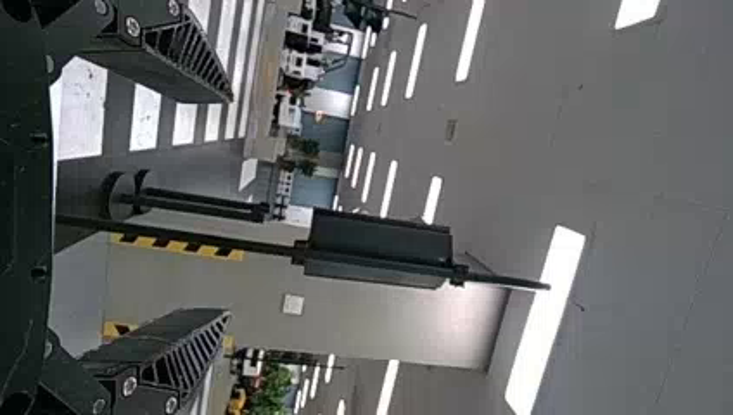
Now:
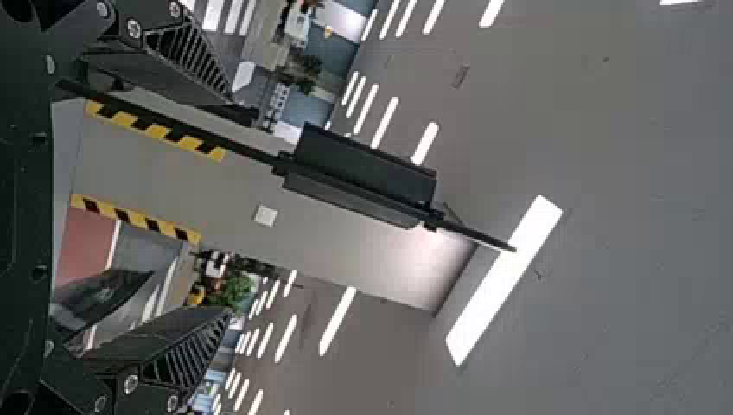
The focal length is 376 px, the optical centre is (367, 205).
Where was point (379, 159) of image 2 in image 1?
[391, 228]
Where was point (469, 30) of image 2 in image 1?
[447, 87]
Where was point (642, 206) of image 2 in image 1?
[663, 216]
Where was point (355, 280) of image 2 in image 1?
[394, 352]
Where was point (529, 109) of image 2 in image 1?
[524, 146]
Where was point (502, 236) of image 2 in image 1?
[532, 275]
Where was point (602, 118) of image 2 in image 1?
[596, 140]
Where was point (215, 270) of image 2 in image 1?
[252, 368]
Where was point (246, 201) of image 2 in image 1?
[271, 294]
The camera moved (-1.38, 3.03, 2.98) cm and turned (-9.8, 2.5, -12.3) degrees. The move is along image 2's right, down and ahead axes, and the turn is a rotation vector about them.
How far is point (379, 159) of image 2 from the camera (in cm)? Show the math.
Match in image 1: (391, 228)
Lens distortion: small
With the camera's turn undone = (391, 228) rotated by (9.8, -2.5, 12.3) degrees = (376, 167)
Shift in y = 167 − 159 = 8 px, too small to triangulate
Depth by eye ≈ 177.7 cm
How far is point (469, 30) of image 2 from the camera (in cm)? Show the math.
Match in image 1: (447, 87)
Lens distortion: small
With the camera's turn undone = (447, 87) rotated by (9.8, -2.5, 12.3) degrees = (467, 34)
Shift in y = 34 − 30 = 4 px, too small to triangulate
Depth by eye ≈ 432.5 cm
